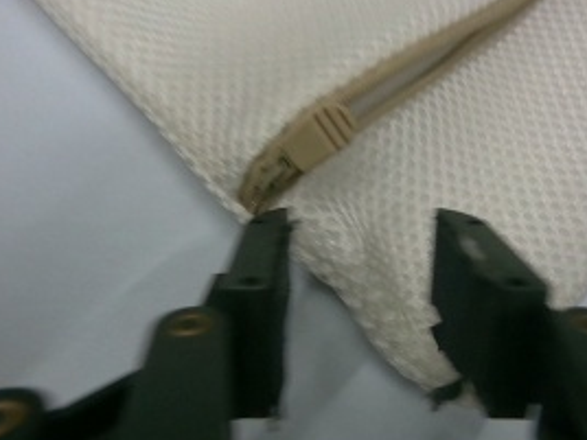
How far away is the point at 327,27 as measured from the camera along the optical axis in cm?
15.0

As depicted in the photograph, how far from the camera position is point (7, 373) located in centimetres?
11.4

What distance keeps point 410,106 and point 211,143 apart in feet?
0.182

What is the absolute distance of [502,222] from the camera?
113 mm

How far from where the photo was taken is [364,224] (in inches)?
4.33

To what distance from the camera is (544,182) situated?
0.120 metres

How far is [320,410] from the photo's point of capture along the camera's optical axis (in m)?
0.113

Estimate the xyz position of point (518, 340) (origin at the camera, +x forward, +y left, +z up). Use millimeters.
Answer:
(68, -33, -18)

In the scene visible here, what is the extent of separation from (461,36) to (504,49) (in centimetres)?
1.7

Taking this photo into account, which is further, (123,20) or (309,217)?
(123,20)

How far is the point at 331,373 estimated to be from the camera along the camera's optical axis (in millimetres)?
116

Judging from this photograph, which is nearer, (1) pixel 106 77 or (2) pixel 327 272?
(2) pixel 327 272

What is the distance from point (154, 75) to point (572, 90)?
12.6 cm

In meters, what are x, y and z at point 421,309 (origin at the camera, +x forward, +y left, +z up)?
(0.100, -0.027, -0.019)

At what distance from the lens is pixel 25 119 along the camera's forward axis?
0.458 ft

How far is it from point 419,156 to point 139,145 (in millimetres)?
78

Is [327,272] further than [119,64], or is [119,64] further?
[119,64]

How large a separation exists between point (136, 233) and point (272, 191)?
0.045m

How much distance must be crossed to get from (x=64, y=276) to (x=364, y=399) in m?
0.080

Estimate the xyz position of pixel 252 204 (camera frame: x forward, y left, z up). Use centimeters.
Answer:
(10.7, 0.9, 0.3)

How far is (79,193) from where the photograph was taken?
13.2 cm
